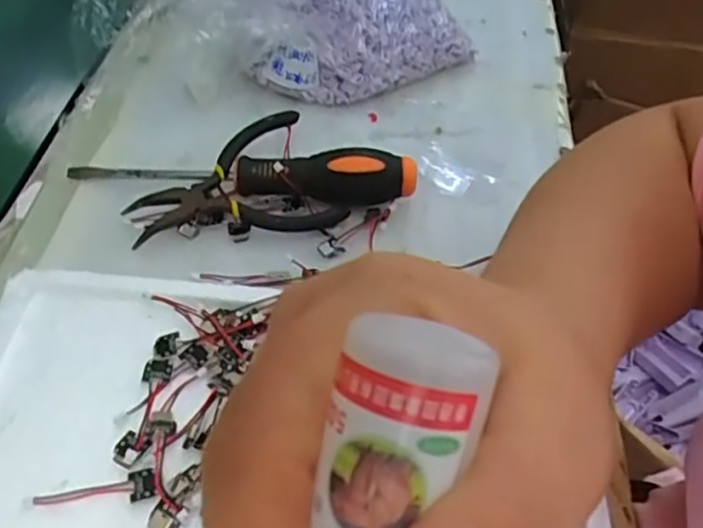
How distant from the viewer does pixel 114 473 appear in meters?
0.27

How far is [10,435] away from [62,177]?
0.17m

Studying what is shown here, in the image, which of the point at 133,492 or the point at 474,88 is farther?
the point at 474,88

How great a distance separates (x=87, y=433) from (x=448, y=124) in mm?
297

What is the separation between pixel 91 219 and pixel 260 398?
0.990ft

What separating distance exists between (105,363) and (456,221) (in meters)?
0.21

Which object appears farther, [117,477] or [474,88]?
[474,88]

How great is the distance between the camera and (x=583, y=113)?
3.782 feet

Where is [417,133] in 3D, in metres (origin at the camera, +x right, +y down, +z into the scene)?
(0.044, -0.087, 0.442)

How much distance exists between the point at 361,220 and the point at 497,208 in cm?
8.6

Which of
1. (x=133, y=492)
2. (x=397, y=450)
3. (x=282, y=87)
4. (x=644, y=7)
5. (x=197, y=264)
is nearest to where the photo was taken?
(x=397, y=450)

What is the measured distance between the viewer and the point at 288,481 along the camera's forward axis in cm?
9.9

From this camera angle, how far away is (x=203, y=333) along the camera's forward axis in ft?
1.01

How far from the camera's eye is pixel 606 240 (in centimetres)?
25.5

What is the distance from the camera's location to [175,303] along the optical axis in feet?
1.04

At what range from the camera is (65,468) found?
266mm

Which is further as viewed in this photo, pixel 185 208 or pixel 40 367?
pixel 185 208

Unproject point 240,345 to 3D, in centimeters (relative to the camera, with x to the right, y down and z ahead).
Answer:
(-5.0, 3.7, 29.7)

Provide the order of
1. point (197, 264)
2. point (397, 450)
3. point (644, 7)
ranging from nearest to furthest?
point (397, 450) < point (197, 264) < point (644, 7)

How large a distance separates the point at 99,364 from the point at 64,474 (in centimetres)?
5.1

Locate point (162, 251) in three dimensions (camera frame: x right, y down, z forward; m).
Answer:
(-0.104, -0.007, 0.363)

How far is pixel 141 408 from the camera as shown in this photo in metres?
0.28

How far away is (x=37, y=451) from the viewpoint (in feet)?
0.88
